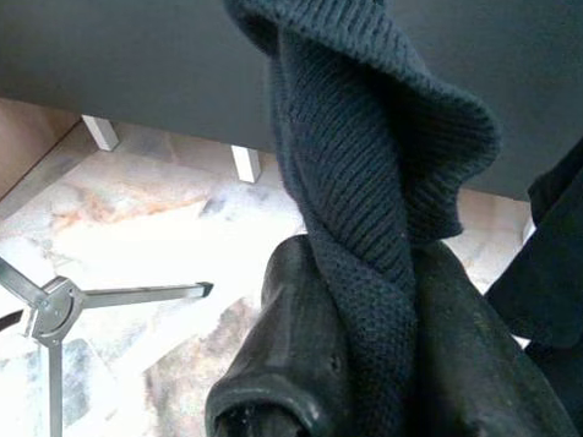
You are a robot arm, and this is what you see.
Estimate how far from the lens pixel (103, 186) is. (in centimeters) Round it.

Approximately 117cm.

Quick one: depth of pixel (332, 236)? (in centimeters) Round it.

Approximately 7cm.

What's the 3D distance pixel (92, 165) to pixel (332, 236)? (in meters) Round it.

Approximately 1.27m.

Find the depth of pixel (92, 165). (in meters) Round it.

Approximately 1.22m.

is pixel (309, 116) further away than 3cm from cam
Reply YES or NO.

YES.

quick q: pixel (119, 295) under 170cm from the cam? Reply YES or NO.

YES.

